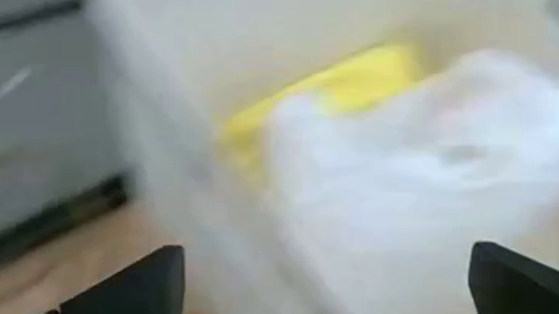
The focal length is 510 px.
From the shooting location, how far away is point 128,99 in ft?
0.955

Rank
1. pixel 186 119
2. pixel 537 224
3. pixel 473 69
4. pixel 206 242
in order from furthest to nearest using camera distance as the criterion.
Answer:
pixel 473 69, pixel 537 224, pixel 206 242, pixel 186 119

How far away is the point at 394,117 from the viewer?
1.371ft

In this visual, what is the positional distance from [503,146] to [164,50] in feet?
0.767

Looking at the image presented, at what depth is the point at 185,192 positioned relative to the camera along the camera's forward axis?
28.3cm

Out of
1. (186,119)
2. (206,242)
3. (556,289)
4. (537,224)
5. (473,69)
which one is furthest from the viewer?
(473,69)

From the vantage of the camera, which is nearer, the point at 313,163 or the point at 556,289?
the point at 556,289

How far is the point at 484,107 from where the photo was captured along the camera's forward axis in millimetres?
382

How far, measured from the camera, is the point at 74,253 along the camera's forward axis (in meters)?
0.388

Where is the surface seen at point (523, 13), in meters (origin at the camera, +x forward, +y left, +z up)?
(0.446, -0.214, 0.126)

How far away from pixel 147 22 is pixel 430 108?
239 mm

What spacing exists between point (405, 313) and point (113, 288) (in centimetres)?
29.1

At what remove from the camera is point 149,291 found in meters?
0.083

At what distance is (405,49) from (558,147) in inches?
7.70

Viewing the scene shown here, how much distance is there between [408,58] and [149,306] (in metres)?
0.445

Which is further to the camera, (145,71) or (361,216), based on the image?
(361,216)

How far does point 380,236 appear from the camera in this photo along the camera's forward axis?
1.062ft

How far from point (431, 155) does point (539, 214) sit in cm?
8.3

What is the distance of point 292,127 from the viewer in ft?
1.136

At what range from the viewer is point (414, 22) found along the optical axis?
1.657 ft

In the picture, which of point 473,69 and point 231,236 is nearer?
point 231,236

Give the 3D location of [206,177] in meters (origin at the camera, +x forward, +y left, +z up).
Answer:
(0.238, 0.034, -0.010)

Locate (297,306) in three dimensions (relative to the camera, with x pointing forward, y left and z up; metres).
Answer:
(0.222, -0.008, -0.066)
